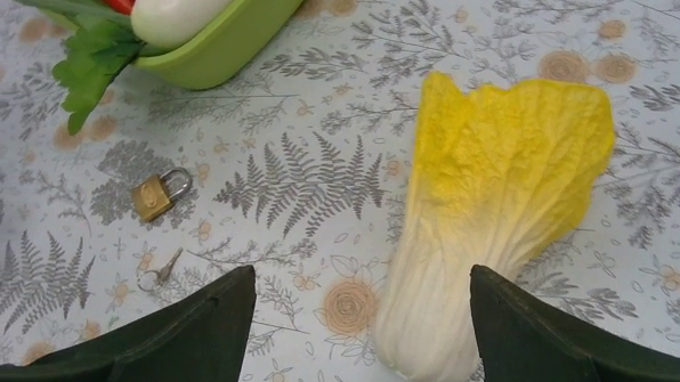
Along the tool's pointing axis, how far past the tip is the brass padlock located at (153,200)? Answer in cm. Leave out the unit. 19.4
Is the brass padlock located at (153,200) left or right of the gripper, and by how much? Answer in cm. 19.4 left
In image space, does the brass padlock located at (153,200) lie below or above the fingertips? above
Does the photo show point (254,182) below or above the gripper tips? above
